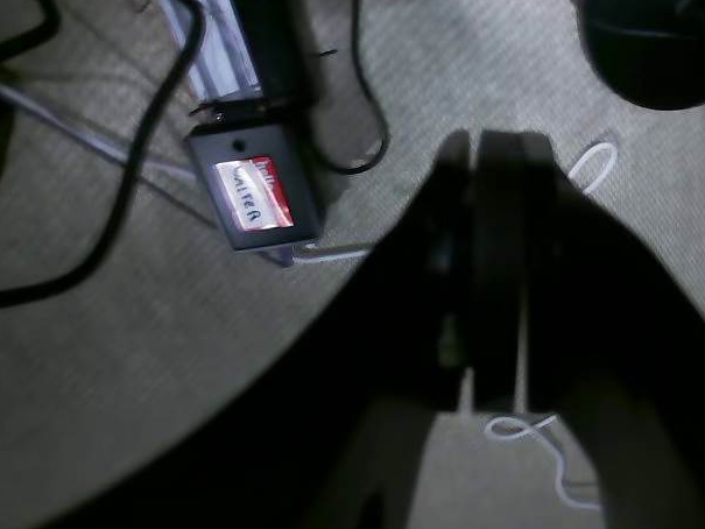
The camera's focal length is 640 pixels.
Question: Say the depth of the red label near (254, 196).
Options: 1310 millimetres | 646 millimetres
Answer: 646 millimetres

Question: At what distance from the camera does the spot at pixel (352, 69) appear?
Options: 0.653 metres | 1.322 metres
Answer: 0.653 metres

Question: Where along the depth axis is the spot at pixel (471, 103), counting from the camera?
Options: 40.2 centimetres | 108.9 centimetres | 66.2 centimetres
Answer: 66.2 centimetres

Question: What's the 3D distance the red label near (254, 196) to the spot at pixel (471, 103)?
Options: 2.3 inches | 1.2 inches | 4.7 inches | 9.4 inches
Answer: 9.4 inches

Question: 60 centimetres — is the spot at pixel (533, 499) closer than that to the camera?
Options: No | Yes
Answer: No

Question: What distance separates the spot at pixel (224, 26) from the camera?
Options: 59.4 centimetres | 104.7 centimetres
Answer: 59.4 centimetres

